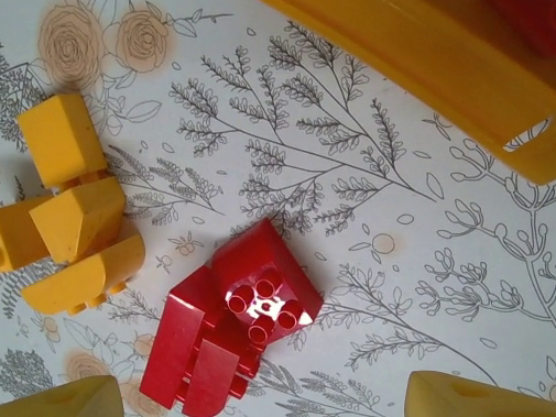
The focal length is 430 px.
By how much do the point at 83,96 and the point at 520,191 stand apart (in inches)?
7.80

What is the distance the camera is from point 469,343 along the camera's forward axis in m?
0.179

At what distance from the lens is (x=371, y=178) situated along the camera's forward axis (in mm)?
176

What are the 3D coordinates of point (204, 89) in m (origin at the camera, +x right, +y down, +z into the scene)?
(-0.033, -0.052, 0.190)

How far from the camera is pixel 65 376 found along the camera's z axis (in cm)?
26.7

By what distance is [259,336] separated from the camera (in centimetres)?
18.5

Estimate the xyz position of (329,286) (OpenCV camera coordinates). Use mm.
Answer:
(23, 35, 193)

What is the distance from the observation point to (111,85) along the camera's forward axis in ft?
0.669

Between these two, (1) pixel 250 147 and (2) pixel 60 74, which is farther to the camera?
(2) pixel 60 74

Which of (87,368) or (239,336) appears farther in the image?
(87,368)

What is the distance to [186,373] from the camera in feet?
0.643

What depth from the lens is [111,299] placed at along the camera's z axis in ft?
0.779

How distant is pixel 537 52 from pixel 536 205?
5.3 centimetres

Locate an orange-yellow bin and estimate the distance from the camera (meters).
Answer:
(421, 43), 0.123 meters

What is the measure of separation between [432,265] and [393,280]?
0.017 metres

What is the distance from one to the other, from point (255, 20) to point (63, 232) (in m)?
0.127

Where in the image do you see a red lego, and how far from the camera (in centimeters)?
(553, 4), 12.4 centimeters

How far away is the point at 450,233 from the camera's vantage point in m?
0.172

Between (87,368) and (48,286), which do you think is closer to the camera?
(48,286)
